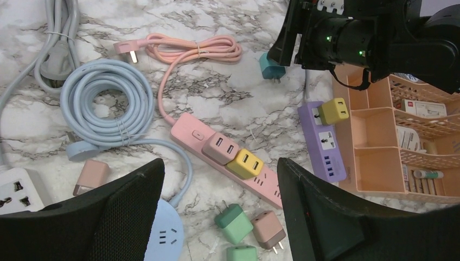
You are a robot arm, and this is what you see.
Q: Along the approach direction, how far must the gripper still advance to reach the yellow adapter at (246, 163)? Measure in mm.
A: 93
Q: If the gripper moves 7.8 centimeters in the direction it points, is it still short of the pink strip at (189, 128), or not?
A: Yes
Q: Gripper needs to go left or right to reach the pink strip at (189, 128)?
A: left
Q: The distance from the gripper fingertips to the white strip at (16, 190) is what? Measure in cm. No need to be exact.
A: 26
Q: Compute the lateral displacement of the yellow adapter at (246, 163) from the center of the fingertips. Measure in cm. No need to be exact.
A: 3 to the right
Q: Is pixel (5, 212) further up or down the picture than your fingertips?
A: Down
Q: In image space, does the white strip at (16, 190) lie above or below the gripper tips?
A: Below
